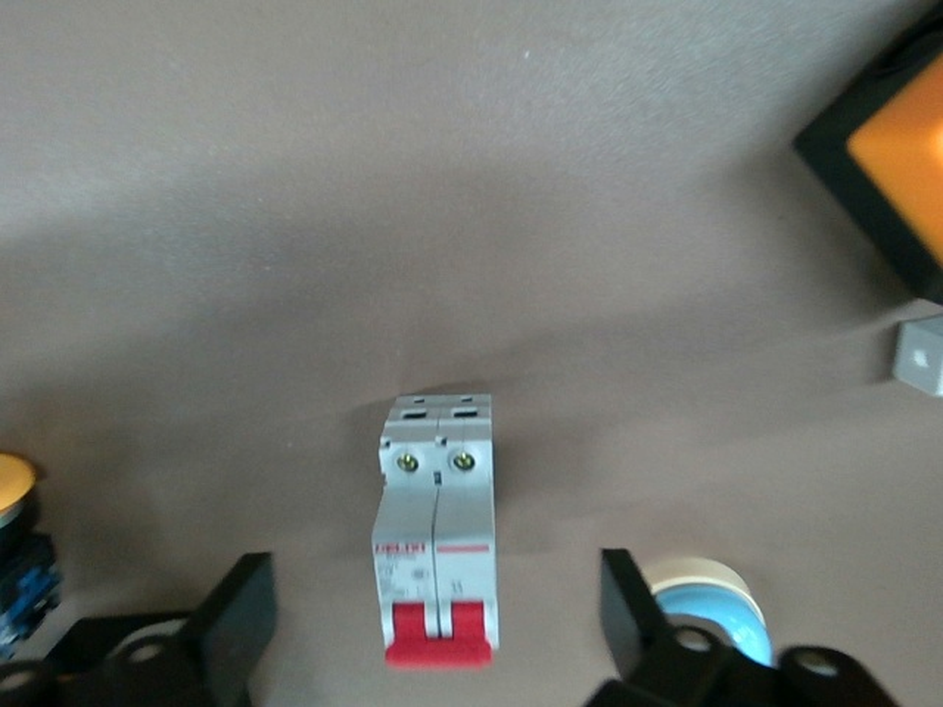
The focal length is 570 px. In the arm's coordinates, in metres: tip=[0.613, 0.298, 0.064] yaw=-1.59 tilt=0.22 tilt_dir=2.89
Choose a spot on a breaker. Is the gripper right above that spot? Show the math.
Breaker: at (439, 530)
Where the gripper would land: (439, 548)
Error right in the image ≈ 0.000 m
Error up in the image ≈ 0.004 m
Image right, in the arm's axes = (cos(yaw), sin(yaw)) = (cos(-1.59), sin(-1.59)) = (-0.019, -1.000)
Image up, in the arm's axes = (-sin(yaw), cos(yaw)) = (1.000, -0.019)
Move = error right · image right + error up · image up = 0.000 · (-0.019, -1.000) + 0.004 · (1.000, -0.019) = (0.004, 0.000) m
Goal = tip + move = (0.613, 0.298) + (0.004, 0.000) = (0.617, 0.298) m
Distance to move = √(0.004² + 0.000²) = 0.004 m
Lined up (within 0.02 m)? 0.004 < 0.02, so yes
